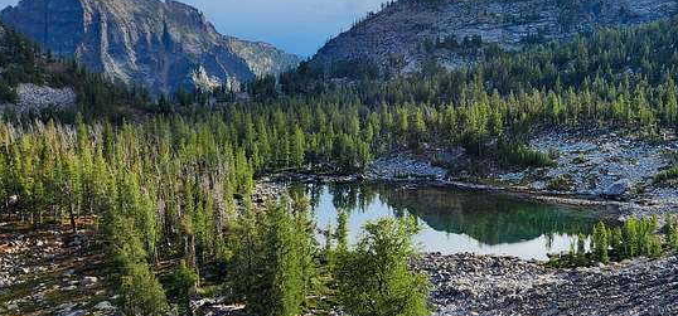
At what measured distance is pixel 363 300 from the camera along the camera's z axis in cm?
3060

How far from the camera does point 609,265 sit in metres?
54.6

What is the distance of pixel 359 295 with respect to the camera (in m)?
30.9

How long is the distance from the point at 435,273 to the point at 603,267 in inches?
640

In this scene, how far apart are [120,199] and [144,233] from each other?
1145 centimetres

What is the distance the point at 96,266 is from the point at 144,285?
31.2 m

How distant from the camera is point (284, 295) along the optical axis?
1749 inches

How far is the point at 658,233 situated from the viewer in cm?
6991

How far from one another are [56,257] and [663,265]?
217ft

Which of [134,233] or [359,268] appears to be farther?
[134,233]

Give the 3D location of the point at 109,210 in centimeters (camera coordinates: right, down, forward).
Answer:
(-2168, 496, 6488)

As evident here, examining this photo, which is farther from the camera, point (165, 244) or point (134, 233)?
point (165, 244)

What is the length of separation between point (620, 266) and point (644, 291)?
14.6 metres

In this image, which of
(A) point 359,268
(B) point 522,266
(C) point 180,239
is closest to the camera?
(A) point 359,268

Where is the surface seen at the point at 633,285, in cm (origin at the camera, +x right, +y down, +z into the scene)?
(2160, 950, 4166)

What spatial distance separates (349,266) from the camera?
3166cm

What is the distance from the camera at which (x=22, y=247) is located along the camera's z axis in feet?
267

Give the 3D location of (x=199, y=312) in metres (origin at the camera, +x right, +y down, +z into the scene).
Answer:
(-10.51, 12.21, 52.04)

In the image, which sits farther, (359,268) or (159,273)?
(159,273)

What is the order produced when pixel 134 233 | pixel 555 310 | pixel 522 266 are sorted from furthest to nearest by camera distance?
pixel 522 266 → pixel 134 233 → pixel 555 310

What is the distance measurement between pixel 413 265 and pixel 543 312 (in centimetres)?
2255

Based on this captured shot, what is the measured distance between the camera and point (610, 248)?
6122cm

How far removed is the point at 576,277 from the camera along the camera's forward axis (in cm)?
5090
